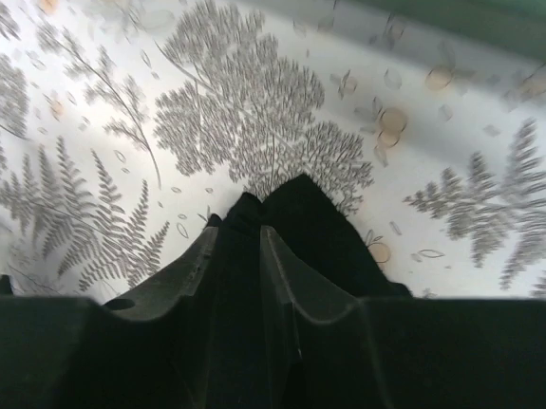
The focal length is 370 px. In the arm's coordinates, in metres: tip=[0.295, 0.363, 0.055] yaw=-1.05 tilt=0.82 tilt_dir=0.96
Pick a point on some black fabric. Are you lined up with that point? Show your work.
Black fabric: at (316, 232)
Going straight down, the gripper lands at: (271, 217)
Offset right in the image ≈ 0.023 m
Offset up in the image ≈ -0.005 m
Image right, in the arm's axes = (cos(yaw), sin(yaw)) = (cos(-1.05), sin(-1.05)) = (0.498, -0.867)
Image up, in the arm's axes = (-sin(yaw), cos(yaw)) = (0.867, 0.498)
Move = offset right · image right + offset up · image up = 0.023 · (0.498, -0.867) + (-0.005) · (0.867, 0.498) = (0.007, -0.022) m
Goal = tip + move = (0.295, 0.363) + (0.007, -0.022) = (0.302, 0.341) m
Length of the move = √(0.007² + (-0.022)²) = 0.023 m
Lined up (within 0.02 m)? 0.023 ≥ 0.02, so no
